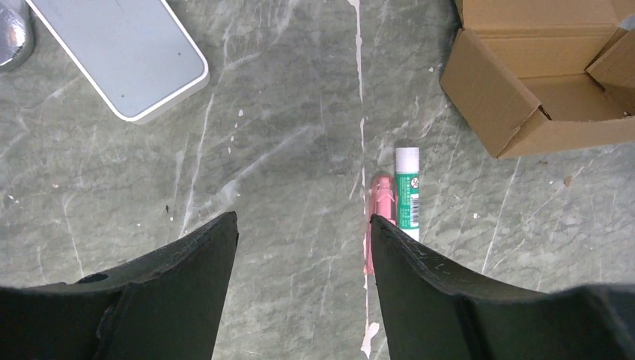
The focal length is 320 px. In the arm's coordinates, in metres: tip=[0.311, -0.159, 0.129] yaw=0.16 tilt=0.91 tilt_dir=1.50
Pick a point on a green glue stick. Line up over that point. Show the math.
Green glue stick: at (406, 154)
Going straight down, the gripper lands at: (268, 202)
Offset right in the picture ≈ 0.113 m
Offset up in the picture ≈ 0.041 m
Picture right, in the arm's axes = (cos(yaw), sin(yaw)) = (cos(0.16), sin(0.16)) = (0.987, 0.159)
Picture up, in the arm's axes = (-sin(yaw), cos(yaw)) = (-0.159, 0.987)
Move = offset right · picture right + offset up · picture up = 0.113 · (0.987, 0.159) + 0.041 · (-0.159, 0.987) = (0.105, 0.058) m
Target = tip + move = (0.311, -0.159) + (0.105, 0.058) = (0.416, -0.101) m
Length of the move = √(0.105² + 0.058²) = 0.120 m
Lined up before moving (within 0.02 m)? 0.120 ≥ 0.02, so no
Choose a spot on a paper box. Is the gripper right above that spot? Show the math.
Paper box: at (538, 76)
Going straight down, the gripper lands at: (268, 202)
Offset right in the picture ≈ 0.266 m
Offset up in the picture ≈ 0.124 m
Picture right, in the arm's axes = (cos(yaw), sin(yaw)) = (cos(0.16), sin(0.16)) = (0.987, 0.159)
Picture up, in the arm's axes = (-sin(yaw), cos(yaw)) = (-0.159, 0.987)
Move = offset right · picture right + offset up · picture up = 0.266 · (0.987, 0.159) + 0.124 · (-0.159, 0.987) = (0.243, 0.165) m
Target = tip + move = (0.311, -0.159) + (0.243, 0.165) = (0.554, 0.006) m
Length of the move = √(0.243² + 0.165²) = 0.294 m
Lined up (within 0.02 m)? 0.294 ≥ 0.02, so no
